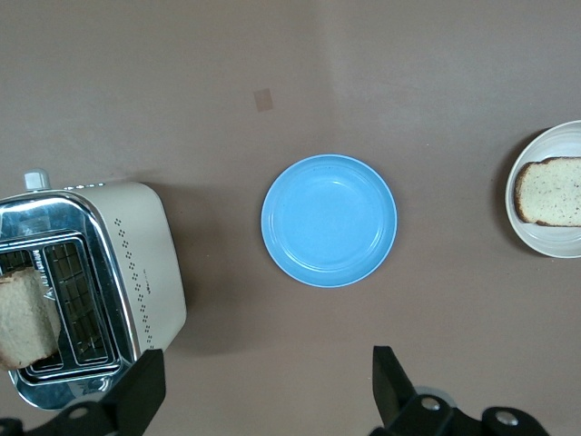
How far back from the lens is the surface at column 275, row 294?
56.2 cm
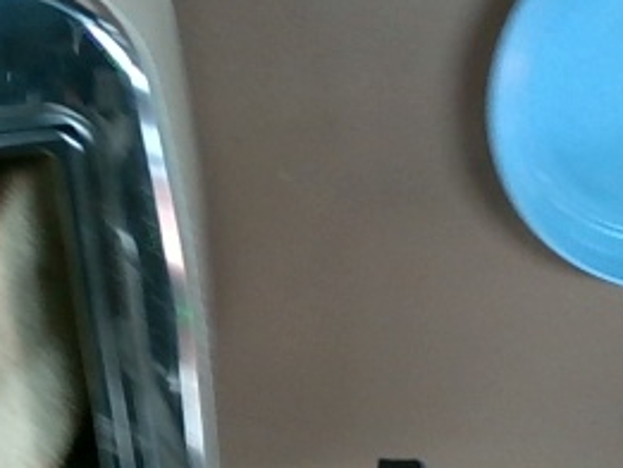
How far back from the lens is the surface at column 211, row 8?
42.7 cm
